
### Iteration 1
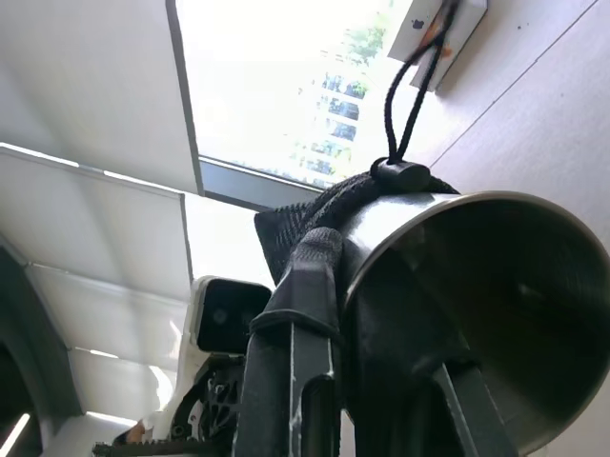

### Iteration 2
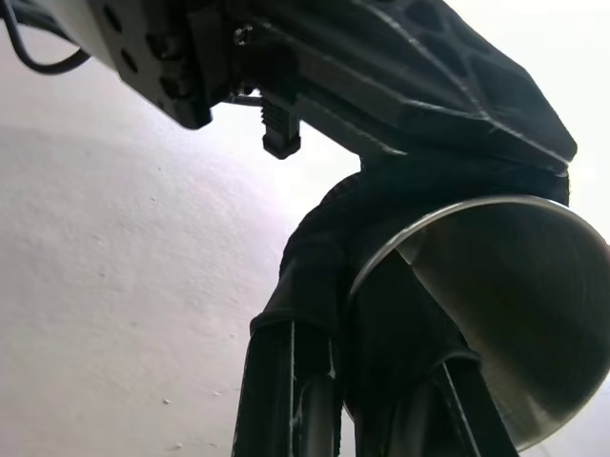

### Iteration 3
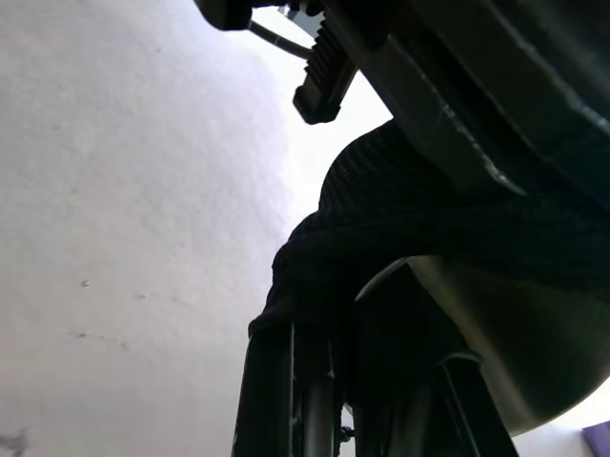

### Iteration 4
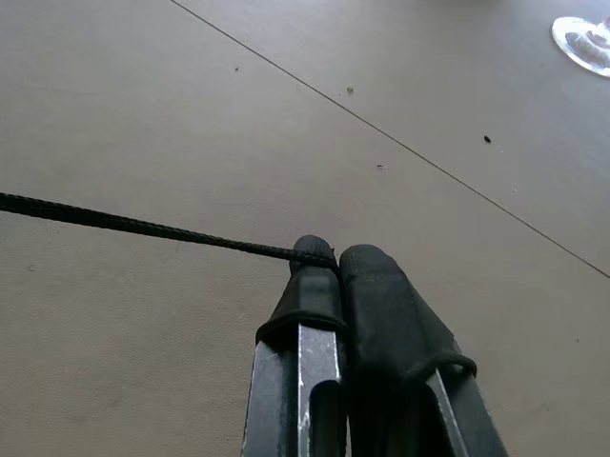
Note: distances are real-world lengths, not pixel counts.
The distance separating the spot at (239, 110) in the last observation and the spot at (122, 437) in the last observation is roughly 14 centimetres.
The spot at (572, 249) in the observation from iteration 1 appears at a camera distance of 8 centimetres.
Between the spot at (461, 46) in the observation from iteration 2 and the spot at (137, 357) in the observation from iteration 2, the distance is 17 centimetres.
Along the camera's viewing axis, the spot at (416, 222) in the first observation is 8 centimetres out.
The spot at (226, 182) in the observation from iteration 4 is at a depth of 15 centimetres.
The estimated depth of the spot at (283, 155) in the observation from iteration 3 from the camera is 28 centimetres.
